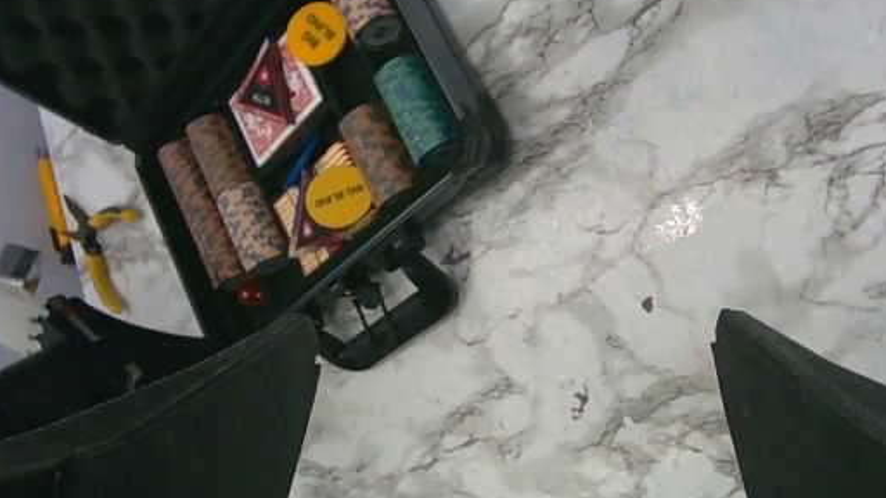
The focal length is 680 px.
> How big is the sideways gap from the hand to the yellow disc at pixel 315,33, and which way in cm? A rough figure will do.
Left by 16 cm
> How far away from the viewer does the yellow disc at pixel 315,33 sit in cm? A rough figure will do.
50 cm
